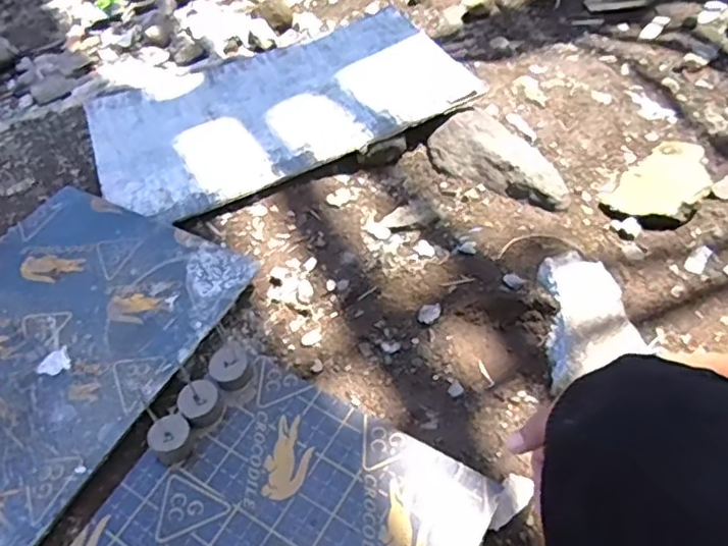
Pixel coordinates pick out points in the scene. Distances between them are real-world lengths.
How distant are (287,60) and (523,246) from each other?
2.245 feet

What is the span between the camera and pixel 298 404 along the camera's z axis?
2.719ft

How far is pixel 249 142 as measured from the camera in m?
1.175

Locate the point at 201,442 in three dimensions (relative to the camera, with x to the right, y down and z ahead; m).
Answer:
(-0.212, 0.222, 0.810)

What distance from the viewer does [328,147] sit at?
1.111 m

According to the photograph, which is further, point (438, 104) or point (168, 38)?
point (168, 38)

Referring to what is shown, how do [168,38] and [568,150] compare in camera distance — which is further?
[168,38]

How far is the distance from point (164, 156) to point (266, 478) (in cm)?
67.9

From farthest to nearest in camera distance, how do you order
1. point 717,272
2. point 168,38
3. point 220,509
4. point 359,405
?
point 168,38, point 717,272, point 359,405, point 220,509

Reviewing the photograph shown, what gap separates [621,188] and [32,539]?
104.3 cm

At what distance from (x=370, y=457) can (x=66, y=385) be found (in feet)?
1.459

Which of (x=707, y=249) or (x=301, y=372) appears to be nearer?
(x=301, y=372)

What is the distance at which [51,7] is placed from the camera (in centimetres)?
195.9

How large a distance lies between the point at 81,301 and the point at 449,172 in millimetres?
642

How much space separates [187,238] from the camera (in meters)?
1.021

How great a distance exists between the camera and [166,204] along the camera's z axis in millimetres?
1091

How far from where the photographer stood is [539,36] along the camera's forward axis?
149.8 cm

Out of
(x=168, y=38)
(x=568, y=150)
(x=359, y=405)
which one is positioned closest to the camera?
(x=359, y=405)

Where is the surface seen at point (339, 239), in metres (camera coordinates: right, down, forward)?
(-0.042, -0.055, 1.037)

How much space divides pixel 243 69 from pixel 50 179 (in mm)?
448

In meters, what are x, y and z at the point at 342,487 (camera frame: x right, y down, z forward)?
(-0.027, 0.263, 0.760)

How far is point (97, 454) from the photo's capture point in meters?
0.802

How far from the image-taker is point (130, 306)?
0.951 metres
